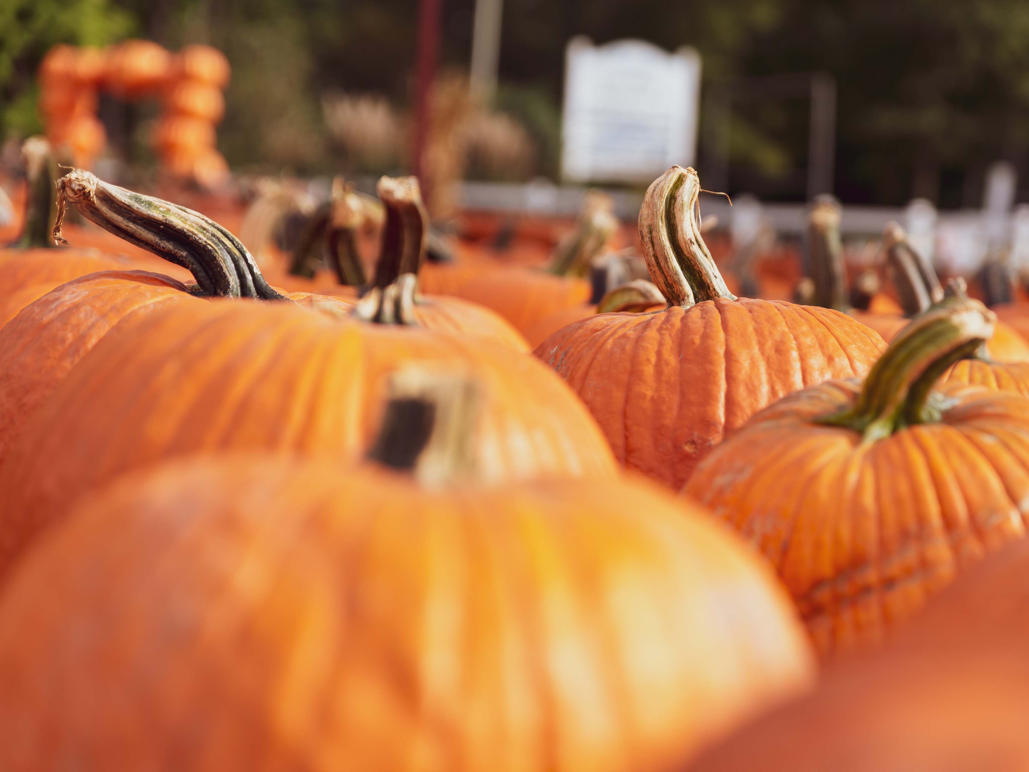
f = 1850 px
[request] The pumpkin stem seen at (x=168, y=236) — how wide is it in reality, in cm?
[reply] 3.7
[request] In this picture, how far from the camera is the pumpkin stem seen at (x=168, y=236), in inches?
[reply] 49.6
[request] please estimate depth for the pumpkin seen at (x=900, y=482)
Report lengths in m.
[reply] 1.175
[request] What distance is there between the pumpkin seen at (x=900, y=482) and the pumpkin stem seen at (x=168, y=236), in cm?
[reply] 51.6
